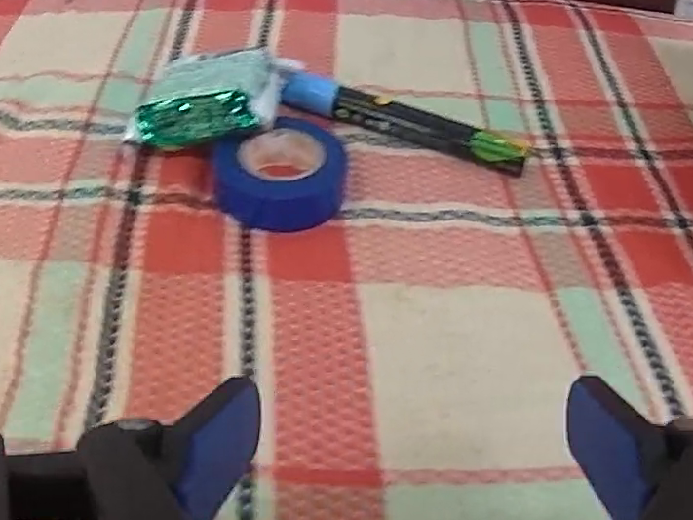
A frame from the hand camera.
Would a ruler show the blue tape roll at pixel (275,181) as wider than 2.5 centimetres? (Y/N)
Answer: Y
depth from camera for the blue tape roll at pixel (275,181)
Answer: ~30 centimetres
